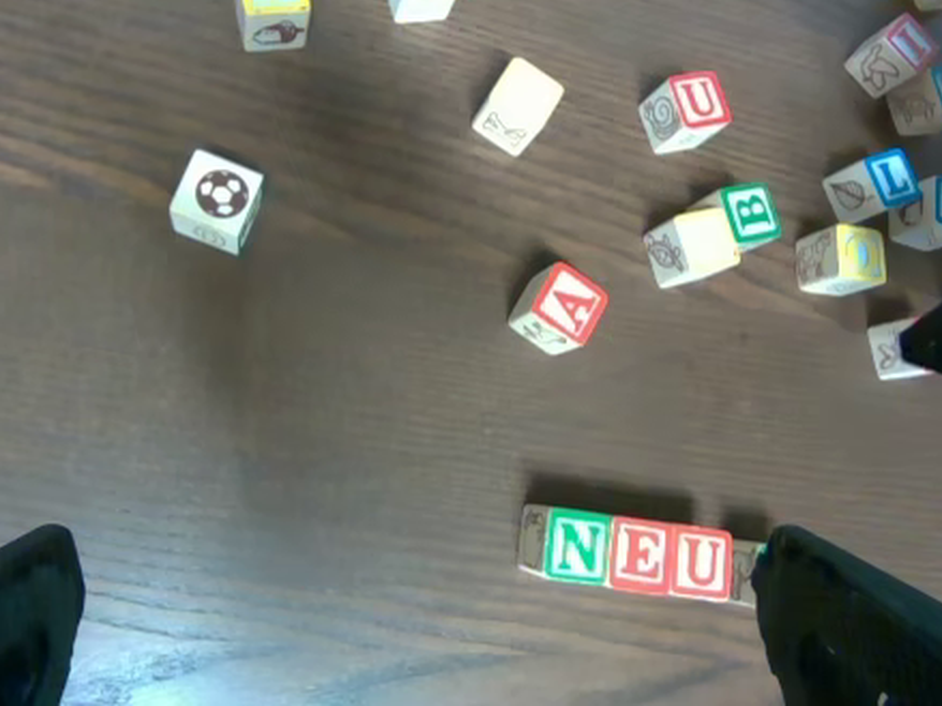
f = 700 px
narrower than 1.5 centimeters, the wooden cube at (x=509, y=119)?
No

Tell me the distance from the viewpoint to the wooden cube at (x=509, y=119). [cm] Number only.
33.8

